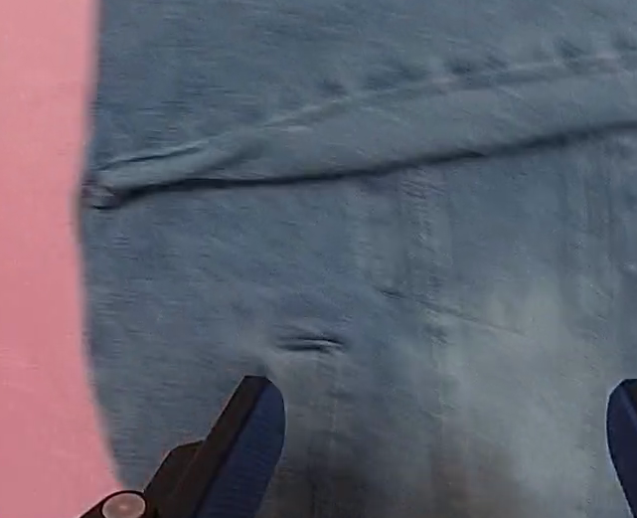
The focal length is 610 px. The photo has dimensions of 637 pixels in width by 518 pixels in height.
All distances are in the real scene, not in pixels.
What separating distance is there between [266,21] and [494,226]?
0.155 m

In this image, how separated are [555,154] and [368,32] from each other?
0.361ft

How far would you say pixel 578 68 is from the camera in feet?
0.866

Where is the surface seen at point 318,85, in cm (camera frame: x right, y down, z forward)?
(-0.2, -8.4, 28.8)

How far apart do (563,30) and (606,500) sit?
0.233 metres

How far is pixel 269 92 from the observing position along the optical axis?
29.2 cm

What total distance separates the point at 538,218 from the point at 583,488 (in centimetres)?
13.2

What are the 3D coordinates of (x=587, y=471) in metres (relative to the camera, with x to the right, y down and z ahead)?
(0.122, 0.102, 0.252)

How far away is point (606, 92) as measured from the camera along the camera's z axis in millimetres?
262

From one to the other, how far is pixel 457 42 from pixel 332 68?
0.062 m

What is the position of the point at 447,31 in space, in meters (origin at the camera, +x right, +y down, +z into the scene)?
(0.060, -0.112, 0.279)

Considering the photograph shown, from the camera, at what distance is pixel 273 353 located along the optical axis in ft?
0.932

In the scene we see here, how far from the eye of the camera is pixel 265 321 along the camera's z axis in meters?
0.286

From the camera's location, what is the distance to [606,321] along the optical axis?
0.259 meters

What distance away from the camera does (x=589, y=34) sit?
0.265 metres

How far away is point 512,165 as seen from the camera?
0.271 m

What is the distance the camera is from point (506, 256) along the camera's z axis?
26.9cm

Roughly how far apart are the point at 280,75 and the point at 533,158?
0.426 ft
